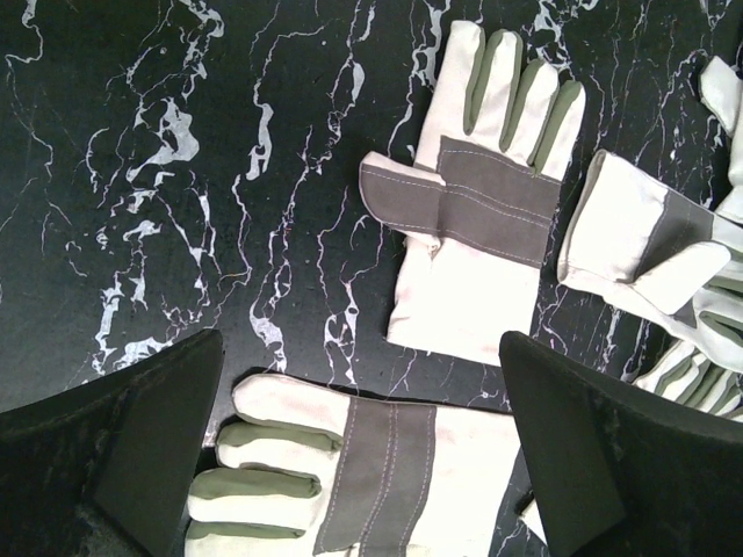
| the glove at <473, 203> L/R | Right |
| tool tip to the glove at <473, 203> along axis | 18.8 cm |
